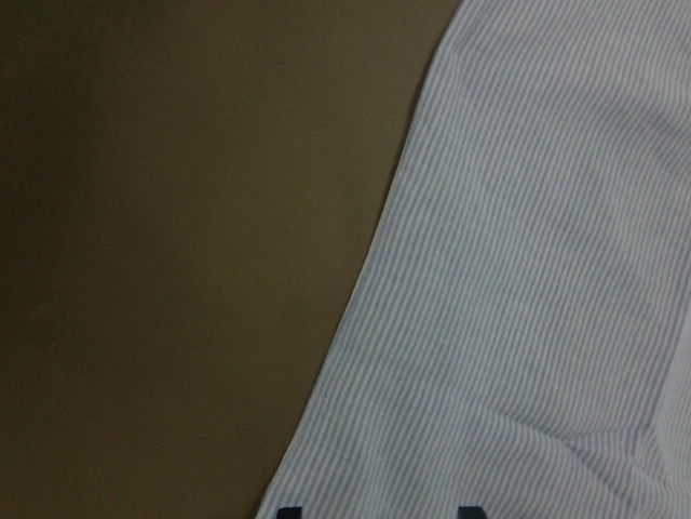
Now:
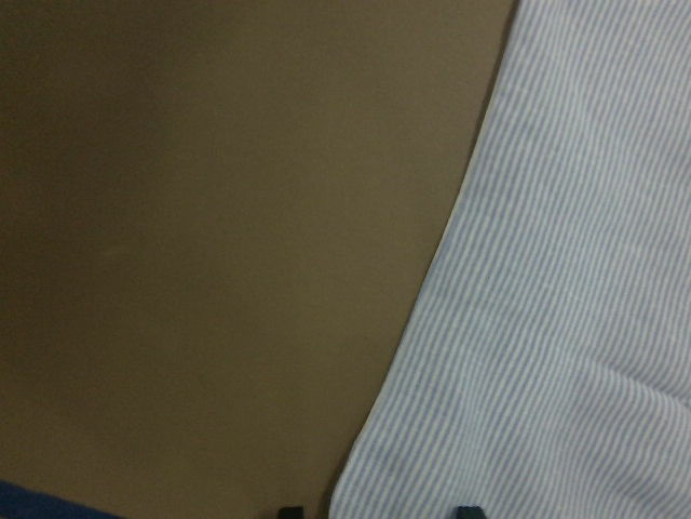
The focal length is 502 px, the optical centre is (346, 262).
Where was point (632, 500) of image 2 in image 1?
out of view
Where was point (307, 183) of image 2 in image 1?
[224, 249]
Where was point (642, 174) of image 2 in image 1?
[530, 240]
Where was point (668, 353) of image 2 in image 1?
[552, 399]
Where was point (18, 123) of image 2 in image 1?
out of view
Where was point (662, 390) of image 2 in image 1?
[546, 433]
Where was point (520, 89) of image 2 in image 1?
[422, 164]
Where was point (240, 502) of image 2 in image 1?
out of view
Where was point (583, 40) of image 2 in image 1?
[479, 120]
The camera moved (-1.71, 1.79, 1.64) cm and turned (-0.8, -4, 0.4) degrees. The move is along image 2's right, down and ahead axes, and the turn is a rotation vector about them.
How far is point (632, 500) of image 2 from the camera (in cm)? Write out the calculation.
Same point in image 1: out of view, so can't triangulate
Depth: about 16.4 cm
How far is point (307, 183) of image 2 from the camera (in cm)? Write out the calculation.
Same point in image 1: (224, 249)
Lens distortion: small
With the camera's turn undone = (224, 249) rotated by (0.8, 4, -0.4) degrees = (260, 243)
Disparity in y = 243 - 183 = 60 px
Pixels from centre = 243 - 262 = -19 px
Depth = (focal length * move down - pixels from centre * move ahead) / disparity = (502 * 1.79 - (-19) * 1.64) / 60 = (898.58 - (-31.16)) / 60 = 929.74 / 60 = 15.5 cm
